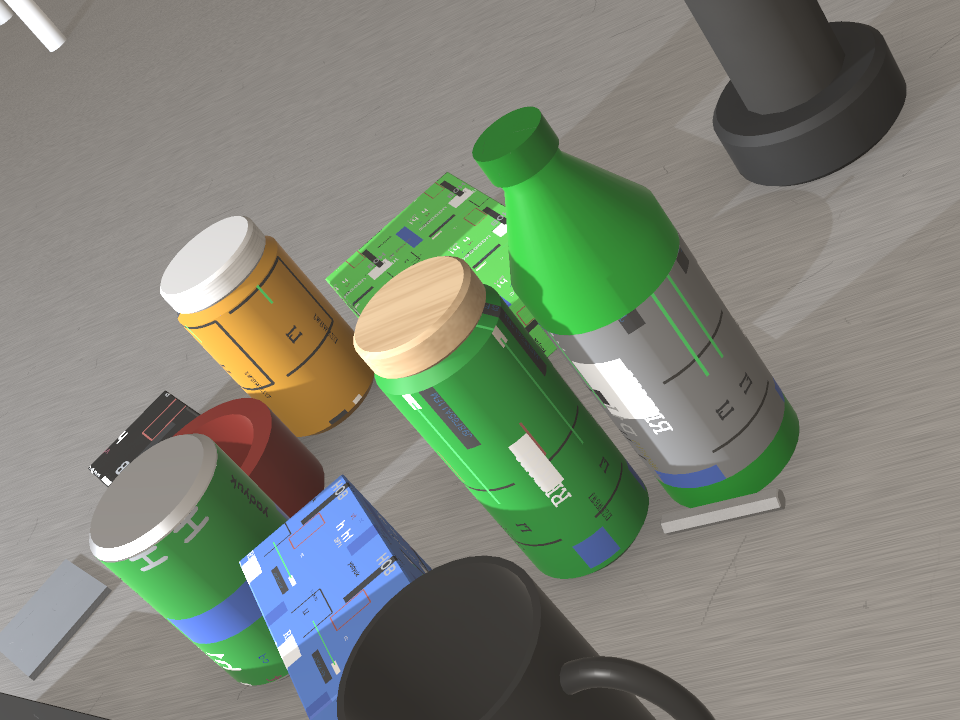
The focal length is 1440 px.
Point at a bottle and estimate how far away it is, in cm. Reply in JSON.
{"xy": [636, 317], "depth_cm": 54.4}
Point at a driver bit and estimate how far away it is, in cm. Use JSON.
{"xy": [723, 511], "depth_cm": 59.2}
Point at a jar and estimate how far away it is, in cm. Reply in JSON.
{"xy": [501, 417], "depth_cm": 56.2}
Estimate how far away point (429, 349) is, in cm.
54.3
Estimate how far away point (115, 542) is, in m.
0.64
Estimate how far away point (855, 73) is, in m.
0.71
